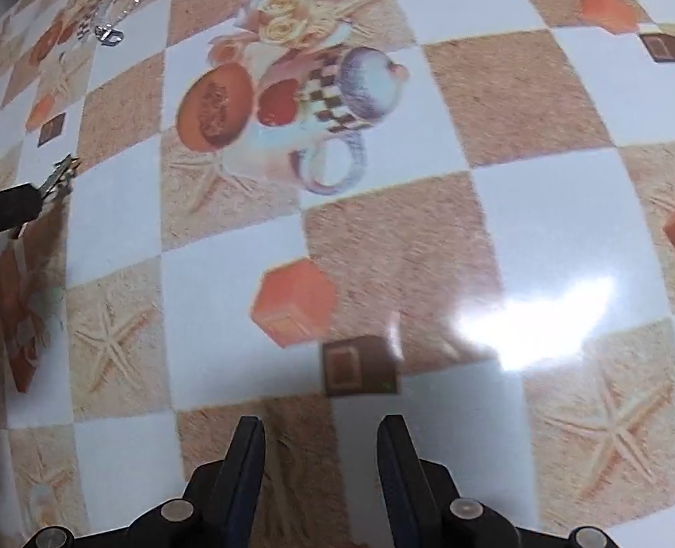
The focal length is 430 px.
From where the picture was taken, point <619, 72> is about 5.5 inches away.
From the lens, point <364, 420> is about 5.3 inches away.
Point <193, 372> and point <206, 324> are 0.8 inches apart.
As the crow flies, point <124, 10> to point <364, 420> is 12.3 inches.
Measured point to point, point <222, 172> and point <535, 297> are 5.2 inches apart.
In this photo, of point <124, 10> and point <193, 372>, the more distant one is point <124, 10>.
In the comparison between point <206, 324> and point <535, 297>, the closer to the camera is point <535, 297>.
